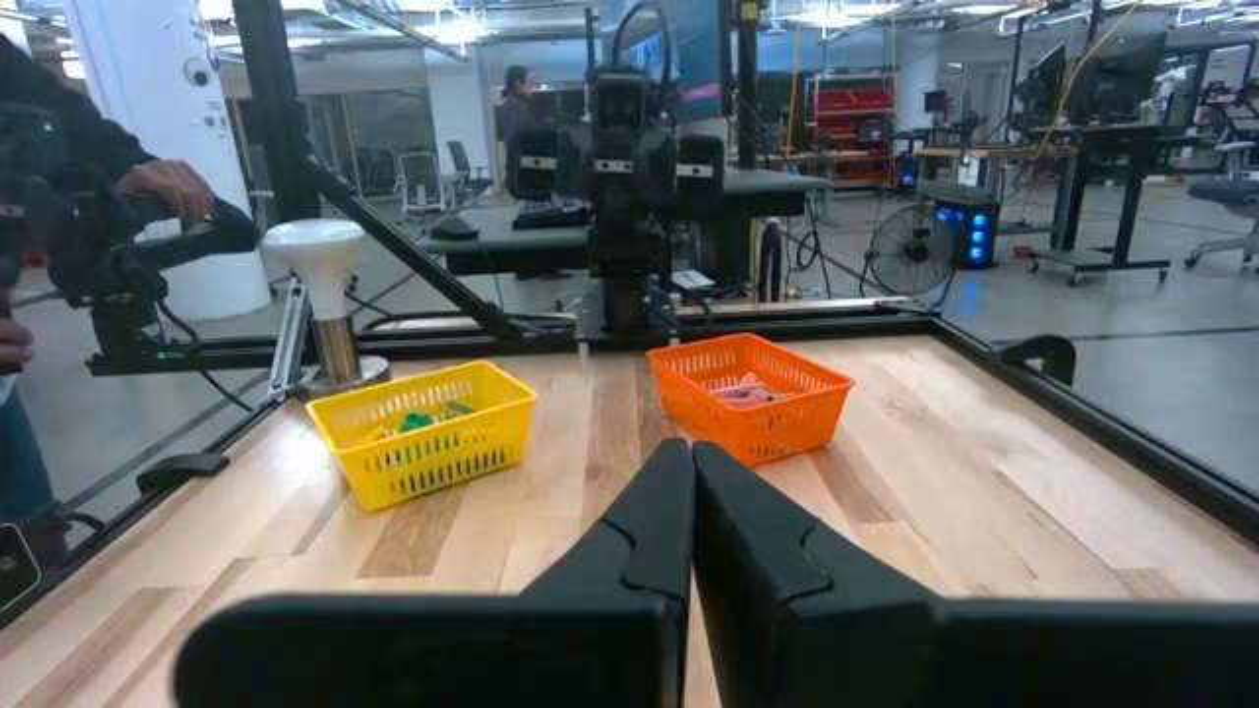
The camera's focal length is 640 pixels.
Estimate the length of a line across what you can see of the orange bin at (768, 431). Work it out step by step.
Actual size ≈ 17.5 cm
Edges: (647, 353), (831, 435)
Size in pixels = sqrt((831 - 647)^2 + (435 - 353)^2) = 201 px
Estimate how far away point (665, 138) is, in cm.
54.6
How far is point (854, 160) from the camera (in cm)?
486.0
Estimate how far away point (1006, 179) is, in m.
5.172
